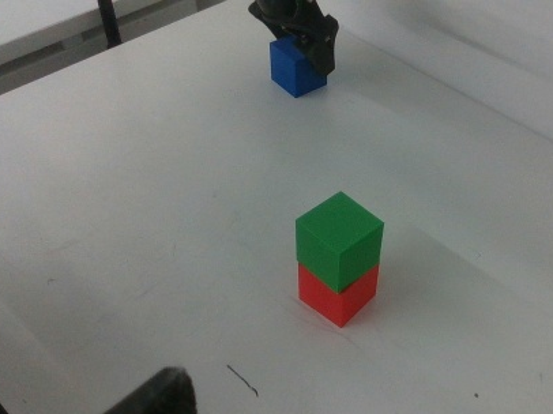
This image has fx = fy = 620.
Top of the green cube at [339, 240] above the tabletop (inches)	4.1
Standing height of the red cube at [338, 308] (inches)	1.7
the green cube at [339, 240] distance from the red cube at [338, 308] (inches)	3.1
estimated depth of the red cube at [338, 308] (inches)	20.7
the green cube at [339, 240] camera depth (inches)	18.7
